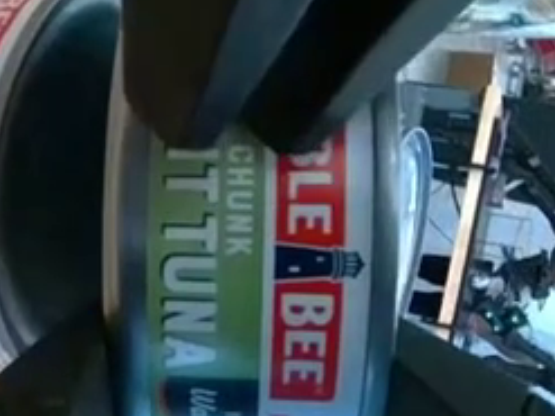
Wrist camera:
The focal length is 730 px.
How far is the green-labelled tuna tin at (x=257, y=302) located from the point at (x=479, y=297)? A rough figure will do. Tell me briefly.
About 332 centimeters, straight-line.

Which lies at the greater depth: the point at (x=479, y=297) or the point at (x=84, y=259)? Tell me briefly.
The point at (x=479, y=297) is further.

From this vantage point, how far off is the green-labelled tuna tin at (x=257, y=302)? A rough figure will do. Tell me briefly.
It's about 9 centimeters away.

